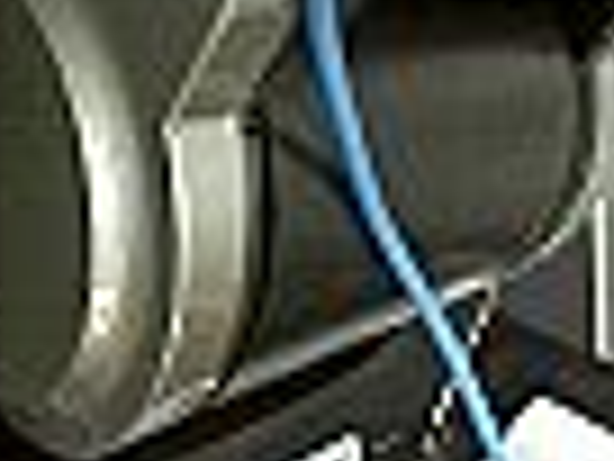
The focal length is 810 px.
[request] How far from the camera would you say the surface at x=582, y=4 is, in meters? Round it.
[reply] 0.22m
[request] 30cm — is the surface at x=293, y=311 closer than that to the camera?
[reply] yes
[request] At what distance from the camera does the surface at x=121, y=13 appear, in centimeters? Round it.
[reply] 13cm
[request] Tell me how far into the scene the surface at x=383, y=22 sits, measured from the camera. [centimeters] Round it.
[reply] 17cm
